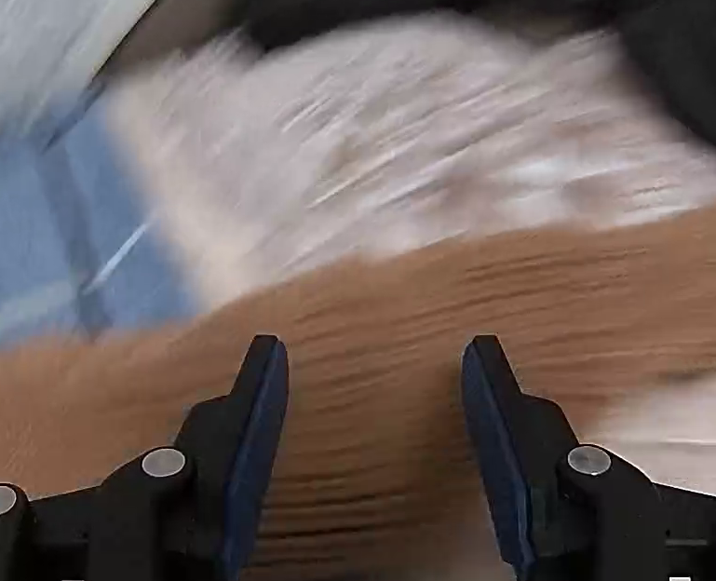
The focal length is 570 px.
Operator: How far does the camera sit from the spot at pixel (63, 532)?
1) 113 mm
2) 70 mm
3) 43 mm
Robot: 2)
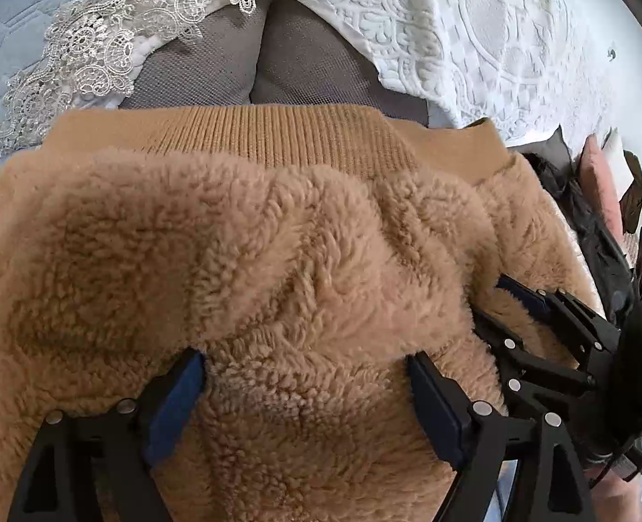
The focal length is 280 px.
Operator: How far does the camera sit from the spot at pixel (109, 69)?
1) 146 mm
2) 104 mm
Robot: 1)
